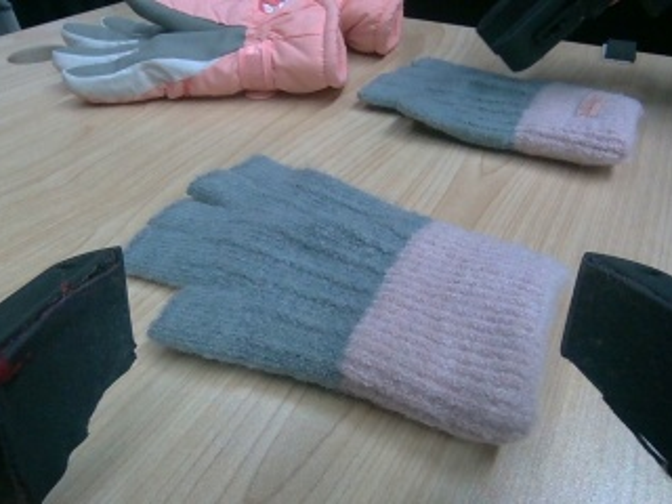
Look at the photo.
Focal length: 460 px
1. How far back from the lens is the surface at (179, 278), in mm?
It's roughly 171 mm from the lens.
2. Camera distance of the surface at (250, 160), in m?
It's roughly 0.232 m from the lens.
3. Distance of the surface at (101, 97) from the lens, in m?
The camera is 0.289 m from the surface at (101, 97).
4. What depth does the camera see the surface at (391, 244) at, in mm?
Its depth is about 173 mm.
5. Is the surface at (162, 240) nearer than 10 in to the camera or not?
Yes
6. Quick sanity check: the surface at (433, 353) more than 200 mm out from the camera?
No
